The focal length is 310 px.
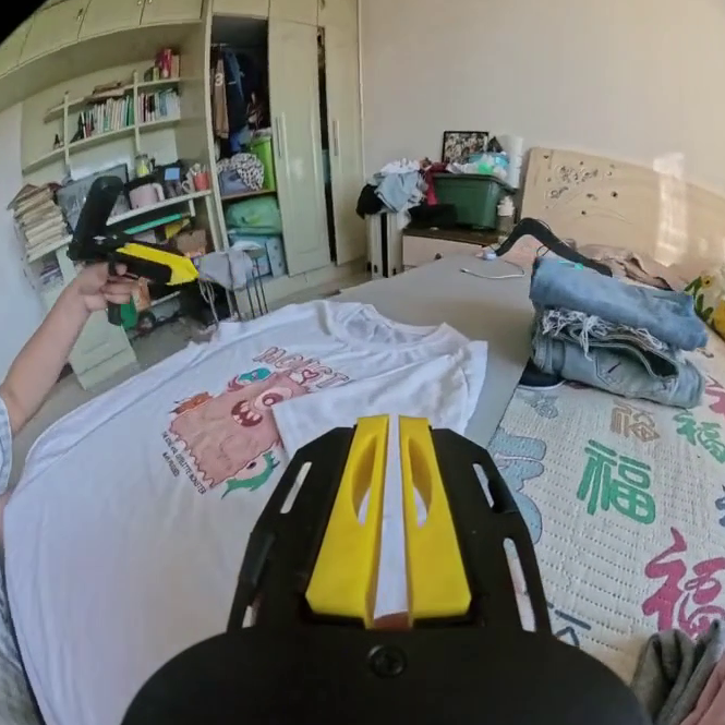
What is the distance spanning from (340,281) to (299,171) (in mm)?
1187

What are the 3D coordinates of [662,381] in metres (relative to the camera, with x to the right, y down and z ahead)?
(0.490, 0.001, 0.356)

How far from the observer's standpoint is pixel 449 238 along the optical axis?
2.013 metres

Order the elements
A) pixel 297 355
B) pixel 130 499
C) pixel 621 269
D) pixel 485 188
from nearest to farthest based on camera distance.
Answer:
pixel 130 499, pixel 297 355, pixel 621 269, pixel 485 188

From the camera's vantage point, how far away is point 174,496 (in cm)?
30.5

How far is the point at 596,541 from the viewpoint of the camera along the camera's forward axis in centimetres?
21.7

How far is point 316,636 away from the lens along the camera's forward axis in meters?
0.041

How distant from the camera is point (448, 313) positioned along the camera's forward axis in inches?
30.00

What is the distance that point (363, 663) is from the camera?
0.116 feet

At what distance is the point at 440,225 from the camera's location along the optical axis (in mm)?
2200

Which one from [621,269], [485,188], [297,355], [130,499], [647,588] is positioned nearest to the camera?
[647,588]

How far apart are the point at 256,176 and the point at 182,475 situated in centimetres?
286.8

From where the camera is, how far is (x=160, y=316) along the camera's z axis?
2.708m

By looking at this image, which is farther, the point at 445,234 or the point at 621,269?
the point at 445,234

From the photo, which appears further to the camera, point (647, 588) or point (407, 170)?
point (407, 170)

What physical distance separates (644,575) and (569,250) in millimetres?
1759

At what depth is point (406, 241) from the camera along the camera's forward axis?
2270 millimetres

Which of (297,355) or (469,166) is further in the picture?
(469,166)

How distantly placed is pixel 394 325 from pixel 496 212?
1.986 metres

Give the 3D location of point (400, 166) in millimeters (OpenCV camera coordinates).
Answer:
(263, -1578, 2229)

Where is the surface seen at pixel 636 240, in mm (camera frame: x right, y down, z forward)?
(1788, -947, 1510)

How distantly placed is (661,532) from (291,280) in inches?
127.03

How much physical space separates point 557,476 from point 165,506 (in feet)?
1.542
